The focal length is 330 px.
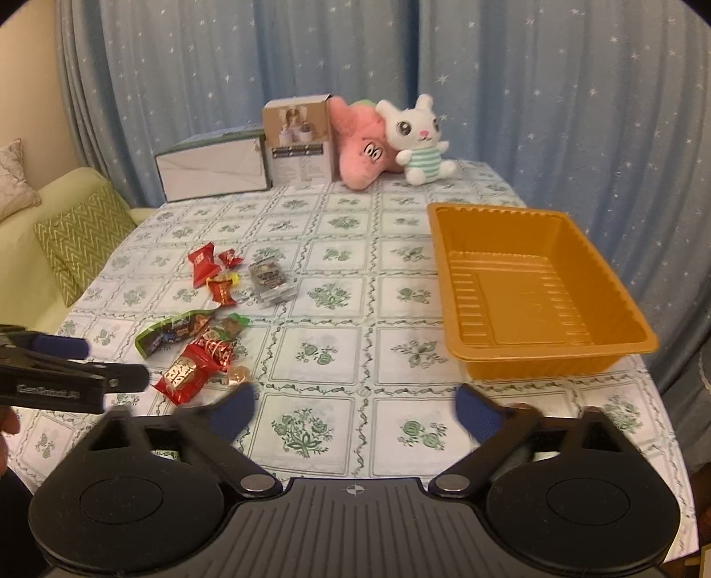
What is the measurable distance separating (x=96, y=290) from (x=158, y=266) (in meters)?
0.13

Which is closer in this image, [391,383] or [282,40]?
[391,383]

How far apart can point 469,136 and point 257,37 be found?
694 millimetres

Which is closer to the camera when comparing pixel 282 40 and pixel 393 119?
pixel 393 119

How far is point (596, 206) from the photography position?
28.62 inches

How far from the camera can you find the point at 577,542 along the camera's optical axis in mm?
34

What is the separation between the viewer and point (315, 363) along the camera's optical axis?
319 millimetres

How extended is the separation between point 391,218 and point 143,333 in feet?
1.30

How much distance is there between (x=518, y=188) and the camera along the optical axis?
82.3cm

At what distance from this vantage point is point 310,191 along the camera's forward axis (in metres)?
0.64

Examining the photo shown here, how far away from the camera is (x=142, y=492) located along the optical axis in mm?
46

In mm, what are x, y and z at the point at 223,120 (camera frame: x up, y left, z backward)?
(612, 424, -903)

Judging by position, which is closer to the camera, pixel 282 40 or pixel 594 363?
pixel 594 363

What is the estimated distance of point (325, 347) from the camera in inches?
13.10

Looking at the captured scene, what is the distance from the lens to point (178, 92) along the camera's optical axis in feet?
2.86

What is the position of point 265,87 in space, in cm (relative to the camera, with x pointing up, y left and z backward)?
(68.3, 27.2, -84.1)
